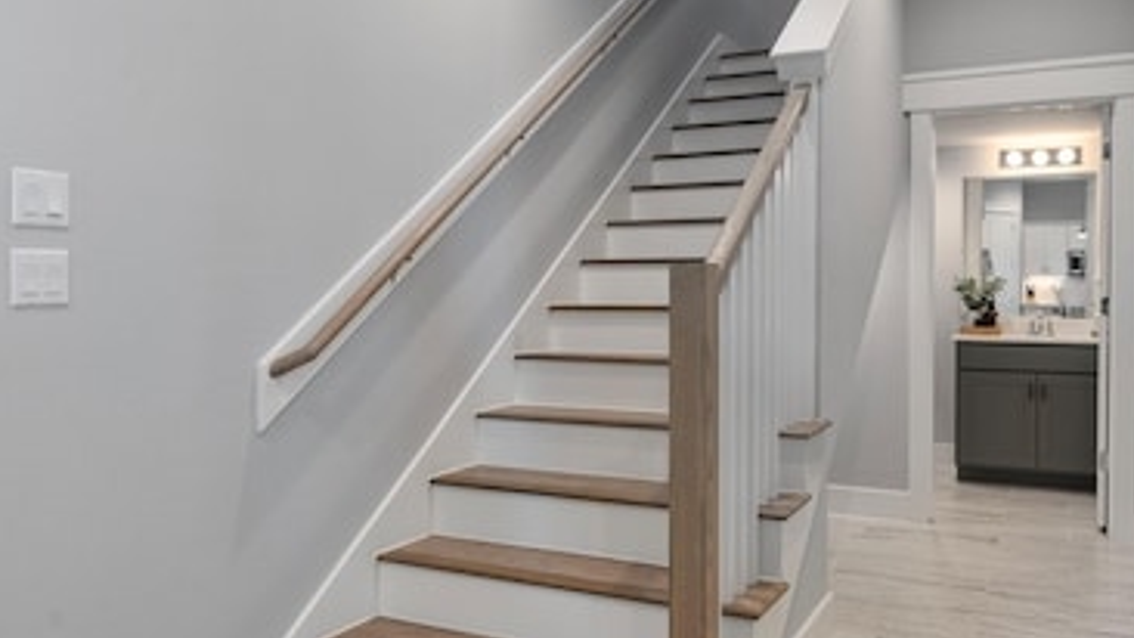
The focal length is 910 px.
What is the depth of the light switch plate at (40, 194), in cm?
175.4
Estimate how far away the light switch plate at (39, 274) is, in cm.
175.0
